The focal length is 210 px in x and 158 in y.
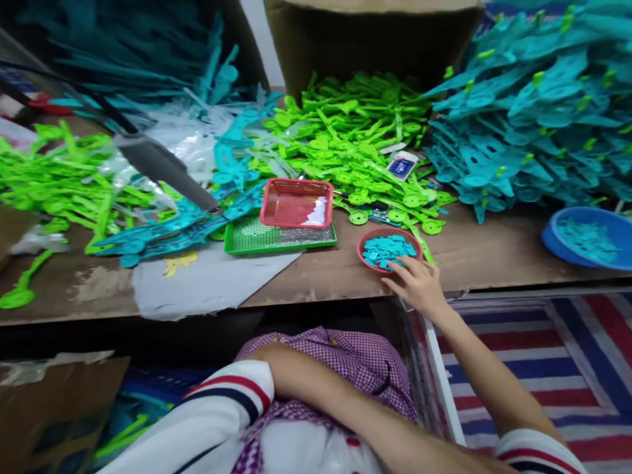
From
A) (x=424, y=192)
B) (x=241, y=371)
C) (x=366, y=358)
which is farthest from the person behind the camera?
(x=424, y=192)

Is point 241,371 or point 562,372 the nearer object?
point 241,371

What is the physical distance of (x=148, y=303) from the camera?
18.13 inches

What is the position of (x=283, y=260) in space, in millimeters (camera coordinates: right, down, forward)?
(-71, 70, 481)

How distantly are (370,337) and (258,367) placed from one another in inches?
11.98

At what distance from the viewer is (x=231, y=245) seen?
1.624 ft

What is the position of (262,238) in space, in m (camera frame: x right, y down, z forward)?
(-0.124, 0.005, 0.511)

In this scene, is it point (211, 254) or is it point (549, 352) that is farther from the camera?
point (549, 352)

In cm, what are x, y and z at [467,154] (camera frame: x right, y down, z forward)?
(34.5, -25.0, 43.6)

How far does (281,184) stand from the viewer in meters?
0.52

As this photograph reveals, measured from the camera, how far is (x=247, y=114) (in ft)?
2.01

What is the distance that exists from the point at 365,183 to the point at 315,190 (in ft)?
0.43

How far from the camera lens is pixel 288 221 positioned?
0.50 meters

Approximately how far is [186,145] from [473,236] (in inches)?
31.56

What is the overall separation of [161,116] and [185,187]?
48.5cm

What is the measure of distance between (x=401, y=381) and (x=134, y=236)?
2.334 ft

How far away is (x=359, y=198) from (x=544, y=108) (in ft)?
1.27

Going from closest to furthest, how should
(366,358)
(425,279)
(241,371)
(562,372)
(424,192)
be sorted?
(241,371) → (425,279) → (366,358) → (424,192) → (562,372)

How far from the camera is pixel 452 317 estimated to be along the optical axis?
1.049 feet

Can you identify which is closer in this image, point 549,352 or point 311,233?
point 311,233

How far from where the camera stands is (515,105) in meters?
0.30

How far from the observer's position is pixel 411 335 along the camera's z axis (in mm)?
843

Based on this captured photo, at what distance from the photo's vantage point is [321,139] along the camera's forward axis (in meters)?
0.63
